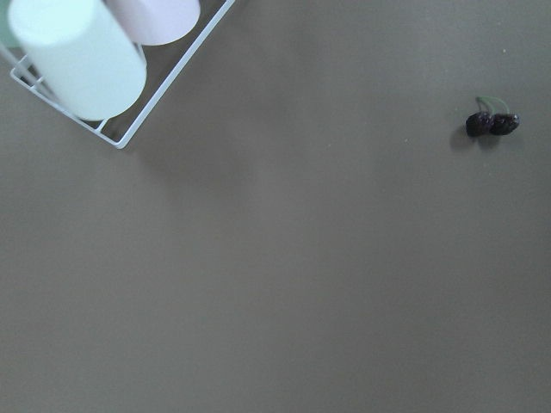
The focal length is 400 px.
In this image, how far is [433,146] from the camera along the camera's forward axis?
43.6 centimetres

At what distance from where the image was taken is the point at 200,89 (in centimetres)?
42.6

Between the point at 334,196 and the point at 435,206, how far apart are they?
108 mm

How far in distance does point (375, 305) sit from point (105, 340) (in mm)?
264

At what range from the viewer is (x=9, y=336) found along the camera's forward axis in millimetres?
373

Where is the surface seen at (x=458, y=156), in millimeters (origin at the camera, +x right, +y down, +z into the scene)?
(199, -57, 436)

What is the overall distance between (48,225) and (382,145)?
13.77 inches

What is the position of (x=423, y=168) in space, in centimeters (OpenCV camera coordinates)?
(15.8, -4.4, 43.1)

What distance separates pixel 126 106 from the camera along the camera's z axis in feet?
1.072

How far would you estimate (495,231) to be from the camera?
42.5cm

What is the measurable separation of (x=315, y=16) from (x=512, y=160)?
271 millimetres

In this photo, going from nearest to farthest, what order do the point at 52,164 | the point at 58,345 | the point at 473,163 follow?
the point at 58,345
the point at 52,164
the point at 473,163

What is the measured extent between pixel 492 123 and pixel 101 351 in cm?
45.7

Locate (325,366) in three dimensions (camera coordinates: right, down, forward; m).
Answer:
(0.048, 0.154, 0.390)

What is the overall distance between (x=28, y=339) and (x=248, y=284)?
21.1cm

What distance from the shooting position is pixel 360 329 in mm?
398

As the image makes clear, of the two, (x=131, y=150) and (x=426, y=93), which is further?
(x=426, y=93)

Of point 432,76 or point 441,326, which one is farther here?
point 432,76

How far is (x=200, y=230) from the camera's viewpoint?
15.82 inches

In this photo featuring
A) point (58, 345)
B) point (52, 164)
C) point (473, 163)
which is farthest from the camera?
point (473, 163)

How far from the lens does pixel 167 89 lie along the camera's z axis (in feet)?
1.386

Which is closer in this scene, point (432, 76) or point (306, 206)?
point (306, 206)

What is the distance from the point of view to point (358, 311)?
0.401m
